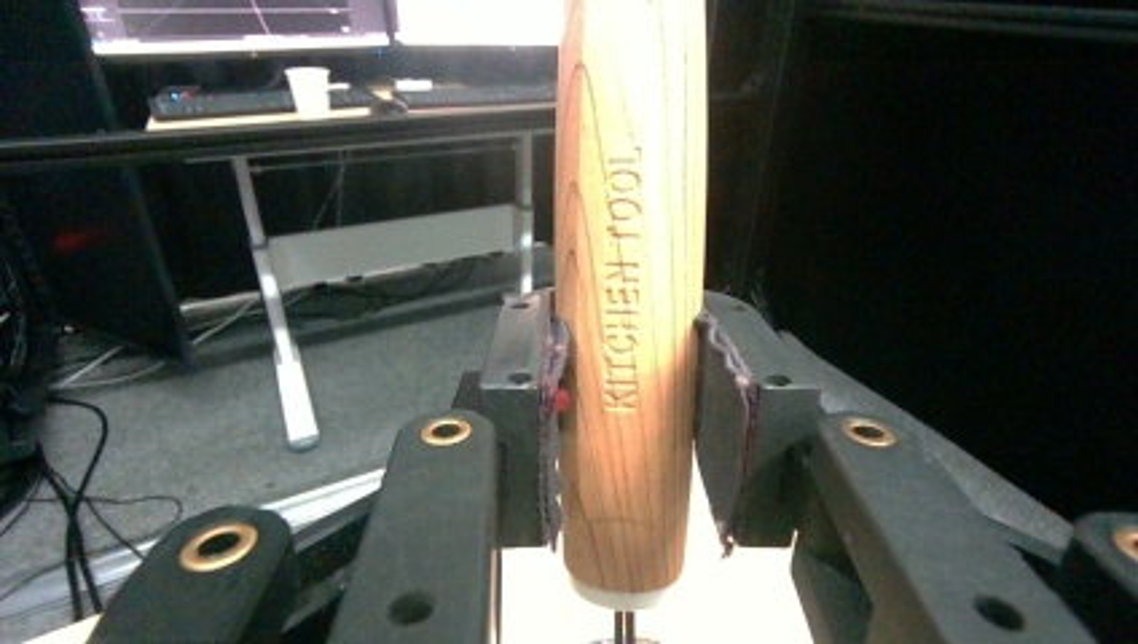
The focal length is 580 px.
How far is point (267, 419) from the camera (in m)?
1.382
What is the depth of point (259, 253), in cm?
137.3
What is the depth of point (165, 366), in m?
1.527
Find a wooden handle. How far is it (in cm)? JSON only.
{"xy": [634, 49], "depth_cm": 8.7}
